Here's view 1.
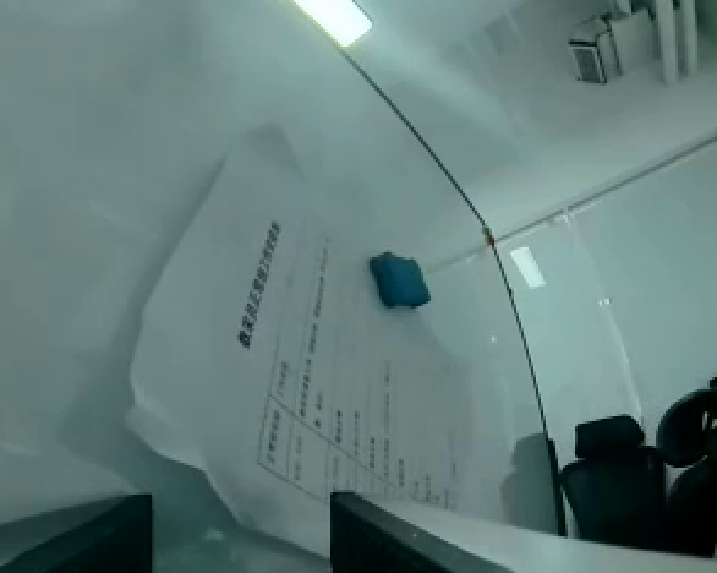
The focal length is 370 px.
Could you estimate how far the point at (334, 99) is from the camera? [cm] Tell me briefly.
I'd say 38.9 cm.

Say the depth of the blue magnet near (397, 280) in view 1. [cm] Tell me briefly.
The camera is 28.0 cm from the blue magnet near (397, 280) in view 1.

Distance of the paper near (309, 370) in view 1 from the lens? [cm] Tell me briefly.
17.2 cm, roughly.

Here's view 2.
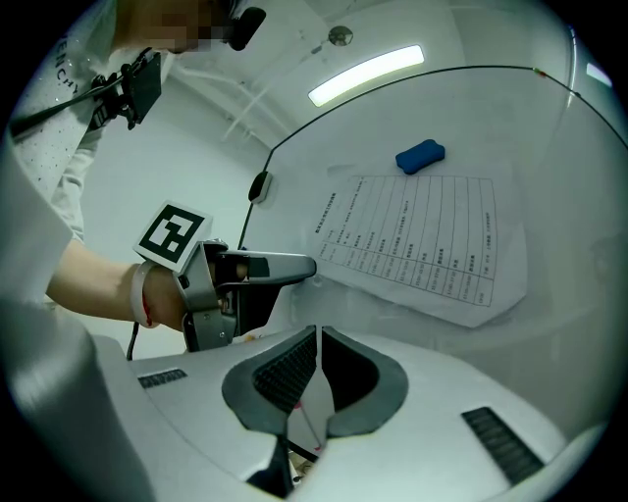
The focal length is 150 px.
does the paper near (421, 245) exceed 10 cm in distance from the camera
Yep.

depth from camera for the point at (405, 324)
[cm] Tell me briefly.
About 13.2 cm.

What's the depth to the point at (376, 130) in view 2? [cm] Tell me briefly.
I'd estimate 25.0 cm.

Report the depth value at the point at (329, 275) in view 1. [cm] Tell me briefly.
The camera is 22.3 cm from the point at (329, 275) in view 1.

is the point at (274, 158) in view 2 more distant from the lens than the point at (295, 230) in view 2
Yep.

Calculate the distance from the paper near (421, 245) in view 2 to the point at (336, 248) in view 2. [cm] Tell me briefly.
Around 11.2 cm.

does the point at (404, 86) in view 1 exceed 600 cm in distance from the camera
Nope.

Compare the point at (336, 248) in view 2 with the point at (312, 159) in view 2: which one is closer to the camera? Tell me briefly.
The point at (336, 248) in view 2 is closest.

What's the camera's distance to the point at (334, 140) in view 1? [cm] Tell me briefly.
Approximately 32.8 cm.

